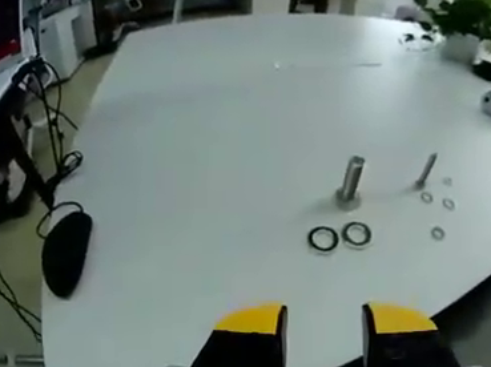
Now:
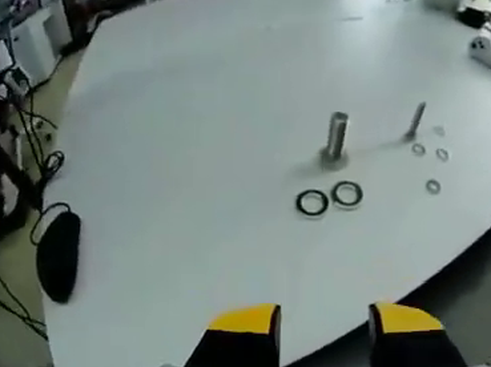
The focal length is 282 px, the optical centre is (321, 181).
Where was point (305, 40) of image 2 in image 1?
[326, 82]
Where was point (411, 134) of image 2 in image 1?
[421, 183]
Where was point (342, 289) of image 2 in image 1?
[345, 323]
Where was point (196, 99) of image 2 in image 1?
[217, 125]
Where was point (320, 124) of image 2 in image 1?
[335, 165]
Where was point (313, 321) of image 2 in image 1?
[314, 350]
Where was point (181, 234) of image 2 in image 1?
[192, 254]
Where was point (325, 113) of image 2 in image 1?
[342, 156]
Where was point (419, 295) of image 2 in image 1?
hidden
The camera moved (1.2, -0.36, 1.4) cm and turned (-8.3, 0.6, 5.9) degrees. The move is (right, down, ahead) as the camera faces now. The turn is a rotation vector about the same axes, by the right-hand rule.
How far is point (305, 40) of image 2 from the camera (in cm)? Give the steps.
In image 1: (326, 82)
Lens distortion: too large to triangulate
Depth: about 52.7 cm
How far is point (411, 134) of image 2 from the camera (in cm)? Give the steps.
In image 1: (421, 183)
Lens distortion: small
With the camera's turn undone = (421, 183) rotated by (8.3, -0.6, -5.9) degrees = (416, 132)
Disparity in x = 416 - 411 = 5 px, too small to triangulate
Depth: about 36.2 cm
